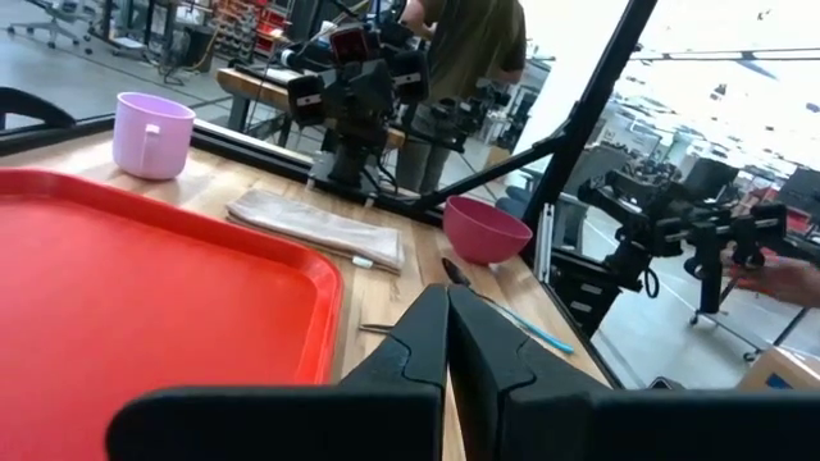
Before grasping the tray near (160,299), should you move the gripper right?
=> no
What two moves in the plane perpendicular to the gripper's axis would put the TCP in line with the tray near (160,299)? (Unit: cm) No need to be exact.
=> left 23 centimeters, down 12 centimeters
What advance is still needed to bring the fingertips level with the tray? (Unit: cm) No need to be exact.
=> approximately 21 centimeters
